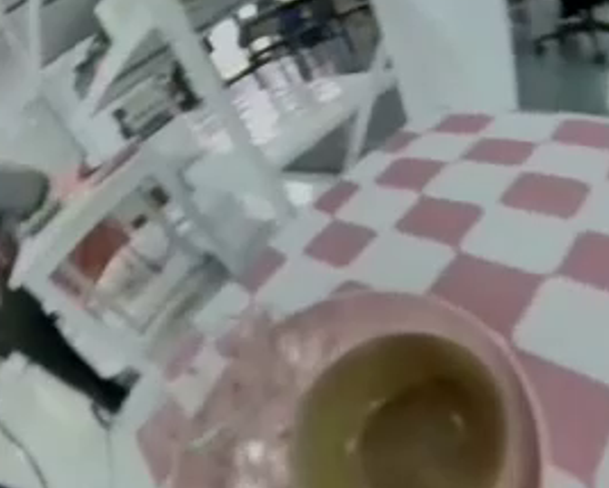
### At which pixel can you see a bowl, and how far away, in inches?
(398, 423), 7.2 in

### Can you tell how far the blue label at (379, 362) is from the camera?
I don't see the blue label anywhere in the frame.

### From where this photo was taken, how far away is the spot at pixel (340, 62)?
It's about 146.6 in away.

